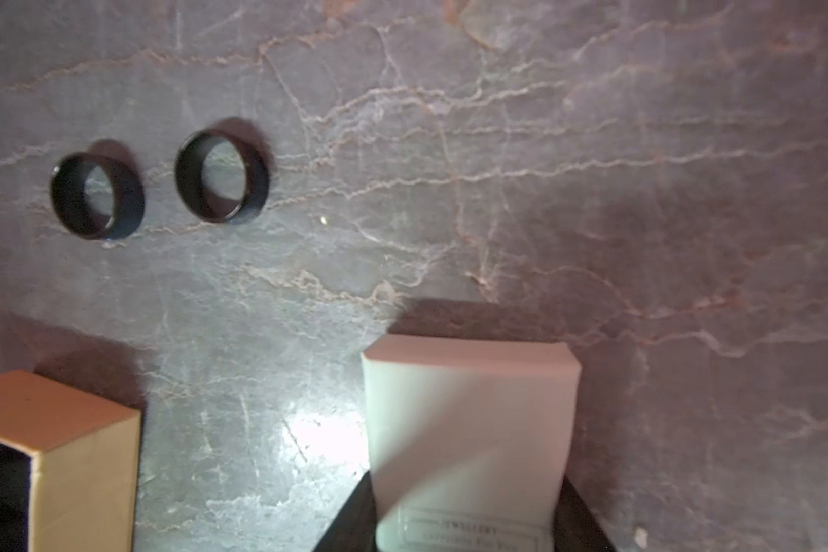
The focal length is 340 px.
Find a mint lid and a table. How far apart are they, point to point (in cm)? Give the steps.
Mint lid: pixel (469, 401), depth ≈ 7.7 cm
Table: pixel (658, 210), depth ≈ 8.5 cm
Offset across the image ≈ 6.3 cm
Depth offset = 8.5 − 7.7 = 0.8 cm
Straight-line distance = √(offset across the image² + depth offset²) = √(6.3² + 0.8²) = 6.4 cm
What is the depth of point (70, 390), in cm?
11.4
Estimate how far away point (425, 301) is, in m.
0.096
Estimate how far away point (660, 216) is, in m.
0.085
